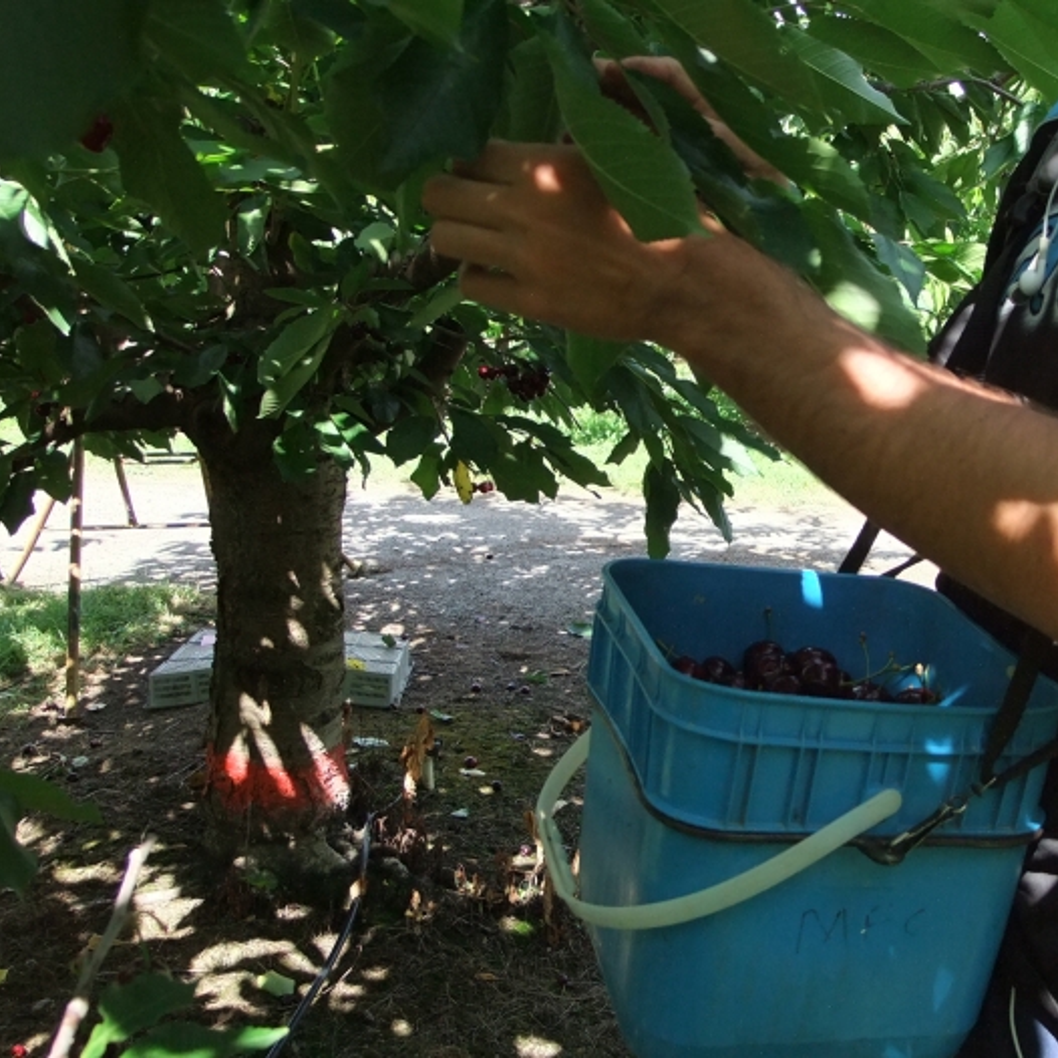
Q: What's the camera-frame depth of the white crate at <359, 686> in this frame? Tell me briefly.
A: About 3.45 m from the camera.
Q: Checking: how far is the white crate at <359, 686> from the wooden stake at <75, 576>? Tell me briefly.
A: Around 0.54 m.
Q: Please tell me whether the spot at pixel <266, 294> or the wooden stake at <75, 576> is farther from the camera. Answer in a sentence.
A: It's the wooden stake at <75, 576>.
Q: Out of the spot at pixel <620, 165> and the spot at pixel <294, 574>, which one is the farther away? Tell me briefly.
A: Looks like the spot at pixel <294, 574>.
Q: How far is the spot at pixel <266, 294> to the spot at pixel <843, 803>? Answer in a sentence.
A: That's roughly 1.16 m.
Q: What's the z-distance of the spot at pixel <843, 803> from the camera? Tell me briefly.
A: About 1.26 m from the camera.
